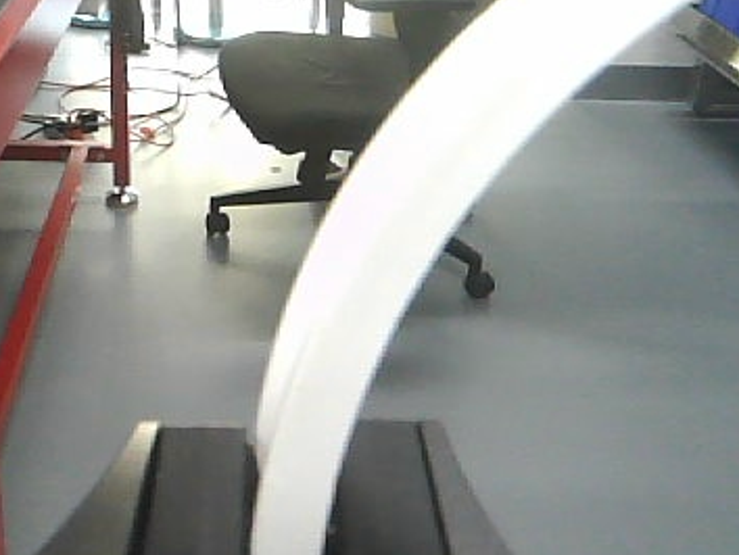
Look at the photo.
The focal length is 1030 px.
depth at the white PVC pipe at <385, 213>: 0.09 meters
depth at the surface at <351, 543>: 0.09 meters
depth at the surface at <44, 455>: 1.65 meters
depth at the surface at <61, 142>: 2.30 meters
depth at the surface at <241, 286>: 2.11 meters
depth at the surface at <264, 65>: 2.10 meters
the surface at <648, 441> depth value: 1.85 meters
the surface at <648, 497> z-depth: 1.73 meters
